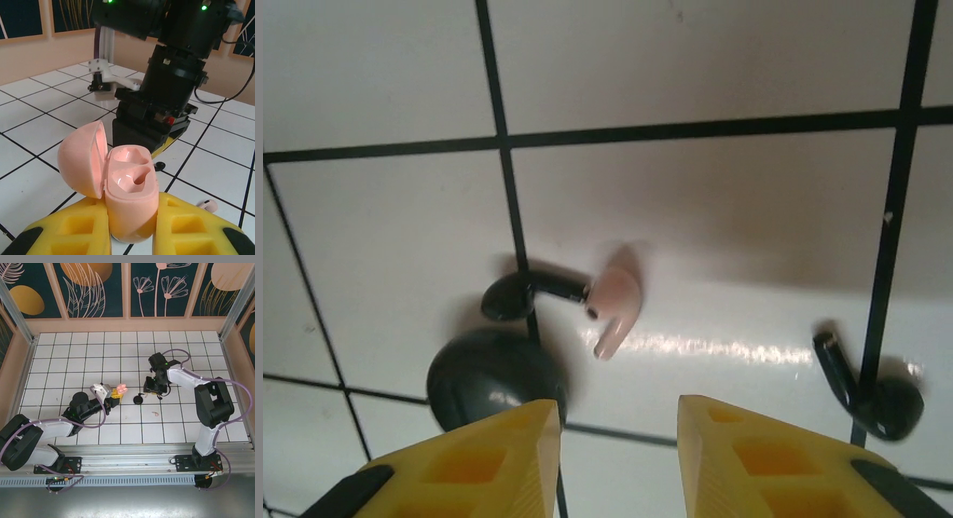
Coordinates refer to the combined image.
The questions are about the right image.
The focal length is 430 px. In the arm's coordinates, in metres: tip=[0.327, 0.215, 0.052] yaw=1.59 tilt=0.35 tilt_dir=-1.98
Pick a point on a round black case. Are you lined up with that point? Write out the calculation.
Round black case: pixel (496, 373)
Going straight down, the gripper lands at: (657, 336)
Gap right in the image: about -0.047 m
Gap up in the image: about -0.010 m
Image right, in the arm's axes = (cos(yaw), sin(yaw)) = (cos(1.59), sin(1.59)) = (-0.019, 1.000)
Image up, in the arm's axes = (-sin(yaw), cos(yaw)) = (-1.000, -0.019)
Move = gap right * image right + gap up * image up = -0.047 * (-0.019, 1.000) + (-0.010) * (-1.000, -0.019) = (0.011, -0.047) m
Goal = tip + move = (0.327, 0.215) + (0.011, -0.047) = (0.338, 0.168) m
Distance to move = sqrt(0.011^2 + (-0.047)^2) = 0.048 m
Lined up (within 0.02 m)? 0.048 >= 0.02, so no
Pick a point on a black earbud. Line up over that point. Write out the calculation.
Black earbud: pixel (532, 292)
Going straight down, the gripper lands at: (657, 336)
Gap right in the image: about -0.040 m
Gap up in the image: about 0.012 m
Image right, in the arm's axes = (cos(yaw), sin(yaw)) = (cos(1.59), sin(1.59)) = (-0.019, 1.000)
Image up, in the arm's axes = (-sin(yaw), cos(yaw)) = (-1.000, -0.019)
Move = gap right * image right + gap up * image up = -0.040 * (-0.019, 1.000) + 0.012 * (-1.000, -0.019) = (-0.011, -0.040) m
Goal = tip + move = (0.327, 0.215) + (-0.011, -0.040) = (0.316, 0.175) m
Distance to move = sqrt((-0.011)^2 + (-0.040)^2) = 0.041 m
Lined up already (within 0.02 m)? 0.041 >= 0.02, so no
